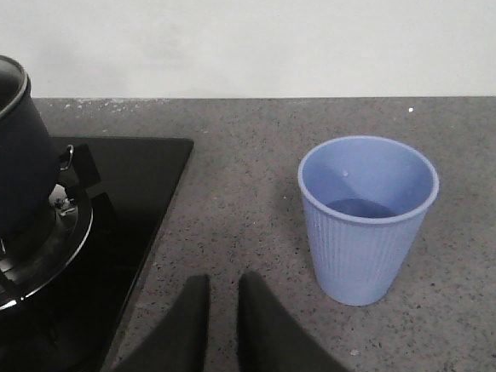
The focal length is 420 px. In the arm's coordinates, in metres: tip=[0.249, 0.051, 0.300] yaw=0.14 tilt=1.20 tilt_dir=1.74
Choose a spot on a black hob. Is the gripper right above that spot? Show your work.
Black hob: at (38, 353)
Where the gripper would land: (233, 305)
Gap right in the picture ≈ -0.033 m
Gap up in the picture ≈ -0.030 m
Picture right, in the arm's axes = (cos(yaw), sin(yaw)) = (cos(0.14), sin(0.14)) = (0.990, 0.140)
Picture up, in the arm's axes = (-sin(yaw), cos(yaw)) = (-0.140, 0.990)
Move = gap right · picture right + gap up · picture up = -0.033 · (0.990, 0.140) + (-0.030) · (-0.140, 0.990) = (-0.028, -0.034) m
Target = tip + move = (0.249, 0.051) + (-0.028, -0.034) = (0.221, 0.017) m
Length of the move = √((-0.028)² + (-0.034)²) = 0.044 m
Lined up (within 0.02 m)? 0.044 ≥ 0.02, so no
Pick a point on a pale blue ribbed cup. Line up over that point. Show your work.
Pale blue ribbed cup: at (370, 187)
Where the gripper would land: (233, 305)
Gap right in the picture ≈ 0.090 m
Gap up in the picture ≈ 0.154 m
Picture right, in the arm's axes = (cos(yaw), sin(yaw)) = (cos(0.14), sin(0.14)) = (0.990, 0.140)
Picture up, in the arm's axes = (-sin(yaw), cos(yaw)) = (-0.140, 0.990)
Move = gap right · picture right + gap up · picture up = 0.090 · (0.990, 0.140) + 0.154 · (-0.140, 0.990) = (0.068, 0.165) m
Target = tip + move = (0.249, 0.051) + (0.068, 0.165) = (0.317, 0.216) m
Length of the move = √(0.068² + 0.165²) = 0.178 m
Lined up before the move (within 0.02 m)? 0.178 ≥ 0.02, so no
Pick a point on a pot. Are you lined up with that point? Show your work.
Pot: at (6, 165)
Where the gripper would land: (233, 305)
Gap right in the picture ≈ -0.161 m
Gap up in the picture ≈ 0.165 m
Picture right, in the arm's axes = (cos(yaw), sin(yaw)) = (cos(0.14), sin(0.14)) = (0.990, 0.140)
Picture up, in the arm's axes = (-sin(yaw), cos(yaw)) = (-0.140, 0.990)
Move = gap right · picture right + gap up · picture up = -0.161 · (0.990, 0.140) + 0.165 · (-0.140, 0.990) = (-0.182, 0.141) m
Target = tip + move = (0.249, 0.051) + (-0.182, 0.141) = (0.067, 0.192) m
Length of the move = √((-0.182)² + 0.141²) = 0.230 m
Lined up (within 0.02 m)? 0.230 ≥ 0.02, so no
